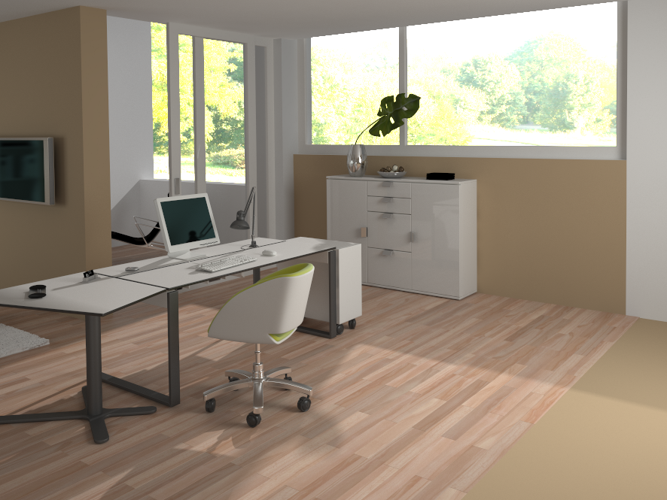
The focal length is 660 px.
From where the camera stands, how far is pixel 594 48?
5.58 meters

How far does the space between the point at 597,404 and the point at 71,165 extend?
4338 millimetres

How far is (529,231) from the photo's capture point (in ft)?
20.0

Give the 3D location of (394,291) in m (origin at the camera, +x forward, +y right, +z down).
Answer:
(6.59, 0.59, 0.39)

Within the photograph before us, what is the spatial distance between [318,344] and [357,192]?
2.14 m

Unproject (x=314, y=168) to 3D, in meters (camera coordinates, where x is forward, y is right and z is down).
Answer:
(7.46, -0.22, -0.93)

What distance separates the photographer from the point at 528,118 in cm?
603

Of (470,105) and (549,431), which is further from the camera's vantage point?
(470,105)

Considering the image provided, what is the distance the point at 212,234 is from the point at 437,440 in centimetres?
217

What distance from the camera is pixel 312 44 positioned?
24.1 ft

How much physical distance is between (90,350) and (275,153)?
4.19 m

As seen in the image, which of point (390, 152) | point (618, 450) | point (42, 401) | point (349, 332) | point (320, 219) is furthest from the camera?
point (320, 219)

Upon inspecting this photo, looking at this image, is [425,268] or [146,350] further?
[425,268]

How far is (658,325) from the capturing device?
215 inches

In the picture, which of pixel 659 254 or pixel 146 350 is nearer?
pixel 146 350

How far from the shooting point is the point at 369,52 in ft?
22.7

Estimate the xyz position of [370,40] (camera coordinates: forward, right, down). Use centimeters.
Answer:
(689, 40, -224)

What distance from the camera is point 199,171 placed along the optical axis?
6.61 meters

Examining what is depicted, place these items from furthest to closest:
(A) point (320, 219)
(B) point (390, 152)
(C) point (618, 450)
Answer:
(A) point (320, 219) → (B) point (390, 152) → (C) point (618, 450)

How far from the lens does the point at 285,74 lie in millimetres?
7357

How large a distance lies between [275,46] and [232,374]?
4.41 metres

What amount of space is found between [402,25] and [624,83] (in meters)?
2.18

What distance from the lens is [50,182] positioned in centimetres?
556
